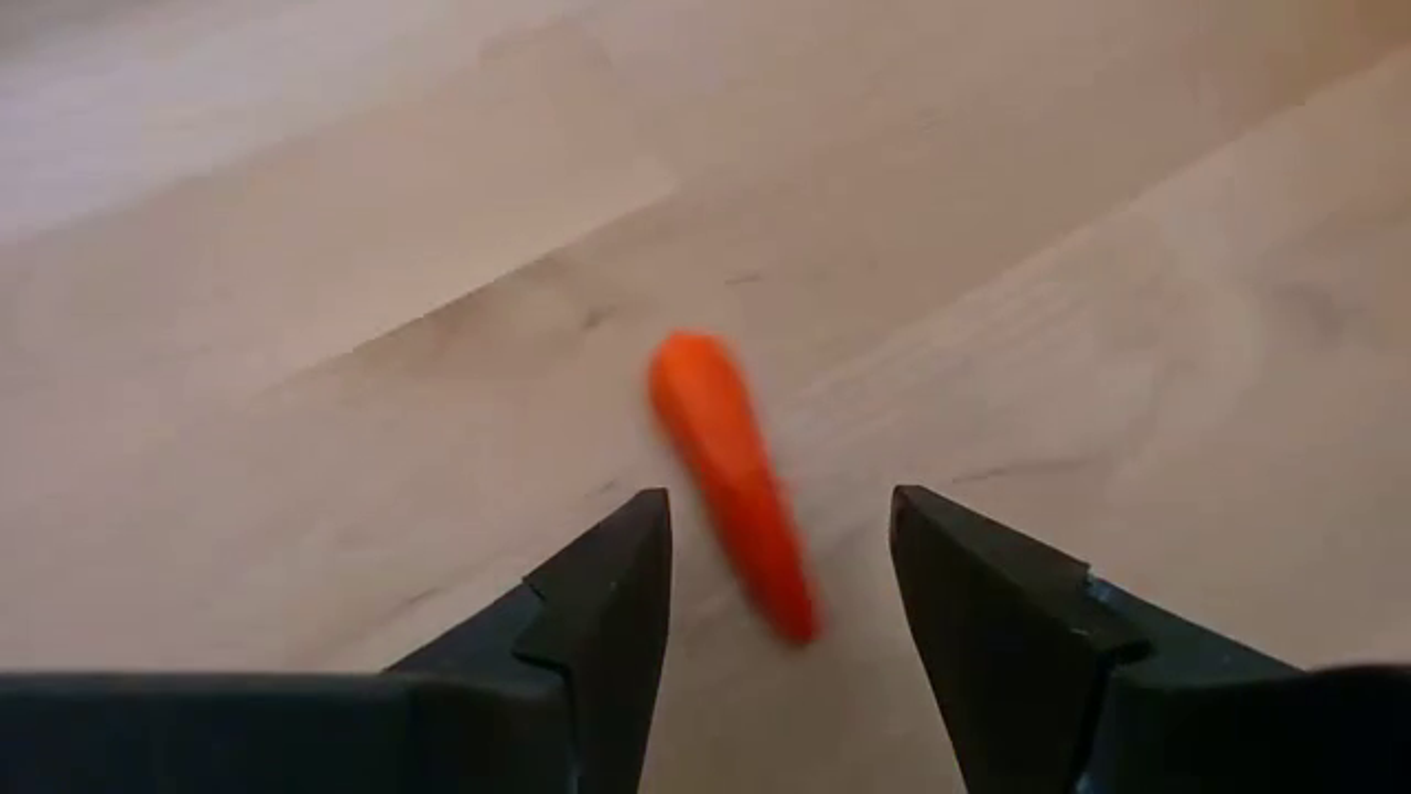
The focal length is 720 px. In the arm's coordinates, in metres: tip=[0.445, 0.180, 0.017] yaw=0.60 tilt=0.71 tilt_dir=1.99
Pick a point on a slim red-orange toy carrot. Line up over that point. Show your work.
Slim red-orange toy carrot: pixel (697, 382)
Going straight down, the gripper lands at: (763, 539)
Error right in the picture ≈ -0.011 m
Error up in the picture ≈ 0.026 m
Picture right, in the arm's axes = (cos(yaw), sin(yaw)) = (cos(0.60), sin(0.60)) = (0.825, 0.565)
Picture up, in the arm's axes = (-sin(yaw), cos(yaw)) = (-0.565, 0.825)
Move = error right × picture right + error up × picture up = -0.011 × (0.825, 0.565) + 0.026 × (-0.565, 0.825) = (-0.024, 0.015) m
Target = tip + move = (0.445, 0.180) + (-0.024, 0.015) = (0.421, 0.195) m
Length of the move = √((-0.024)² + 0.015²) = 0.028 m
Lined up already (within 0.02 m)? 0.028 ≥ 0.02, so no
